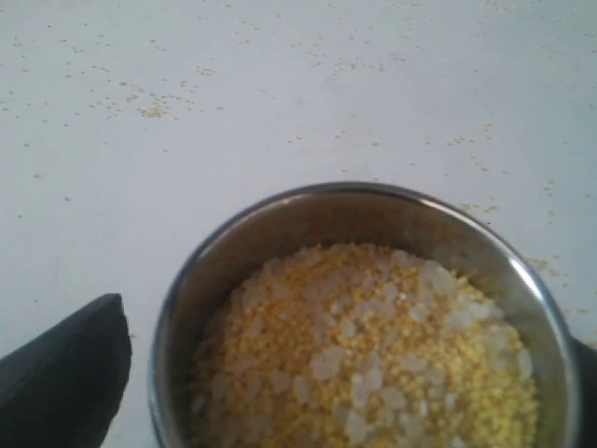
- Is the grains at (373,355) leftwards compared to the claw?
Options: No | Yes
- No
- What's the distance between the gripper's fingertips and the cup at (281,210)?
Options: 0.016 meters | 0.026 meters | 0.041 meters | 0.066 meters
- 0.041 meters
